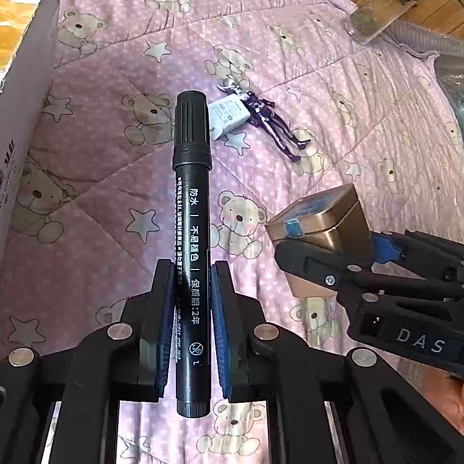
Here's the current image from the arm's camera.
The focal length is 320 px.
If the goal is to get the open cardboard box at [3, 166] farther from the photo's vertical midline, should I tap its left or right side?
right
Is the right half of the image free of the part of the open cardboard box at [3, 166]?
yes
